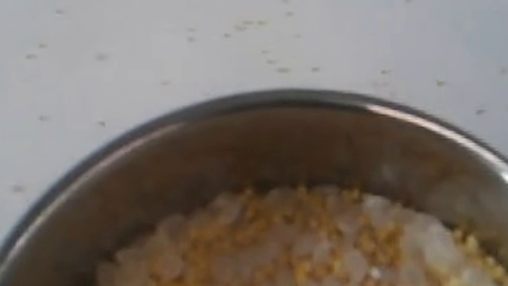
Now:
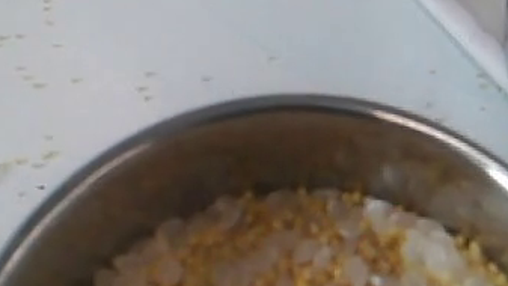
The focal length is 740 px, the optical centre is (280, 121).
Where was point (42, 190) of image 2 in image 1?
hidden
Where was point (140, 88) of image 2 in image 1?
[373, 83]
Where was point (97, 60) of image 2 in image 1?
[330, 52]
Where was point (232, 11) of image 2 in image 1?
[461, 21]
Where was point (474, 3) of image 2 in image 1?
out of view
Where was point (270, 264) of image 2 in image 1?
moved
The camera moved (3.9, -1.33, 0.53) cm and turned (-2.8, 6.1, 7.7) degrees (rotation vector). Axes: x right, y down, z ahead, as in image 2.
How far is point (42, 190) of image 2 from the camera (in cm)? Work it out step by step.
Same point in image 1: hidden, so can't triangulate
Depth ≈ 17.6 cm
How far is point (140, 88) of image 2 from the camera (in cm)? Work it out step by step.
Same point in image 1: (373, 83)
Lens distortion: small
Without the rotation = (373, 83) rotated by (2.8, -6.1, -7.7) degrees = (286, 40)
Parallax in x = 286 − 140 = 146 px
Pixels from centre = 286 − 280 = 6 px
Depth = (focal length × move right − pixels from centre × move ahead) ÷ parallax = (740 × 3.9 − 6 × 0.53) ÷ 146 = (2886 − 3.18) ÷ 146 = 2882.82 ÷ 146 = 19.7 cm
